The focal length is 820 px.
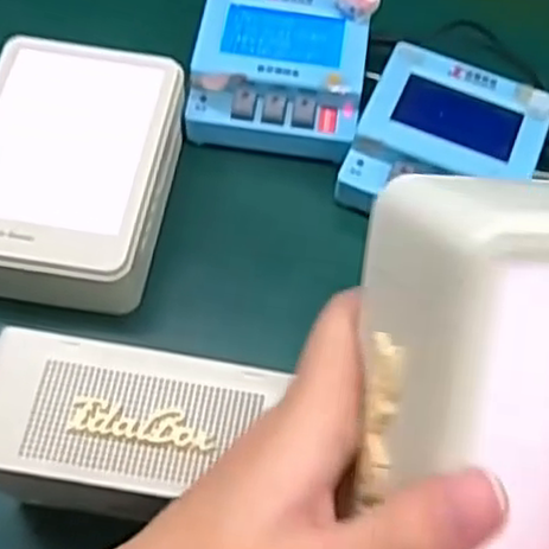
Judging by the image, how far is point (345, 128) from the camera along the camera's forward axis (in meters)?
0.475

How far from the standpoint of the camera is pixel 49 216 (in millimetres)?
418

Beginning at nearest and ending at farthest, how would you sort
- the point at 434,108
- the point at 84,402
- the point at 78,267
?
1. the point at 84,402
2. the point at 78,267
3. the point at 434,108

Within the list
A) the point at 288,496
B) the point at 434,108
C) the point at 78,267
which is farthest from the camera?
the point at 434,108

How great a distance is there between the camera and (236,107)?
0.475 m

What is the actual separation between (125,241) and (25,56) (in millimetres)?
132

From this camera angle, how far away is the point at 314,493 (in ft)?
0.705

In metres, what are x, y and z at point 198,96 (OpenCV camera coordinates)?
(-0.045, -0.106, 0.479)

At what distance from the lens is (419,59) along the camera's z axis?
47.5 centimetres

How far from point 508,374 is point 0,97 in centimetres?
34.4

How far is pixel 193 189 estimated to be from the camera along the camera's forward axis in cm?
48.9

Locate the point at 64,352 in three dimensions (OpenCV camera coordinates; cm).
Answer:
(-8.3, 3.0, 33.3)

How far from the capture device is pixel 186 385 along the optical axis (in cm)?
32.5

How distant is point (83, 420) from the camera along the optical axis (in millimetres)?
323

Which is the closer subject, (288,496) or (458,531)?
(458,531)

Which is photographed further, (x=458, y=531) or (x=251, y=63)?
(x=251, y=63)

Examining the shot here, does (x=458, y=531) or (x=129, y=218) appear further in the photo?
(x=129, y=218)

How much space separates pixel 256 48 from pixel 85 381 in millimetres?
241

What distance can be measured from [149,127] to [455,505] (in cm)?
30.8

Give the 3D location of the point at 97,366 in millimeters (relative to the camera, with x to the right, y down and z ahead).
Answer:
(-69, 36, 329)

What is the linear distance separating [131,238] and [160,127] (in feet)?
0.223

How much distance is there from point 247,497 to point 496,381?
0.069 meters

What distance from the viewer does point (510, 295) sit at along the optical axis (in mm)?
191
